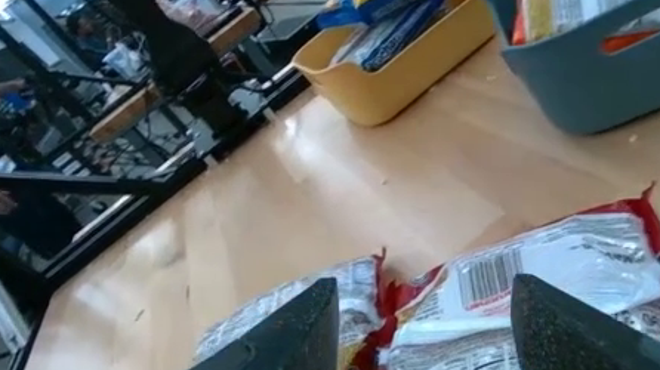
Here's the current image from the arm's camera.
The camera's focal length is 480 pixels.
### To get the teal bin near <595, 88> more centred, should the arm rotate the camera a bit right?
Yes

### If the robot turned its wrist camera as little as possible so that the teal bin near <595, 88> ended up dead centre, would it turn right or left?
Right

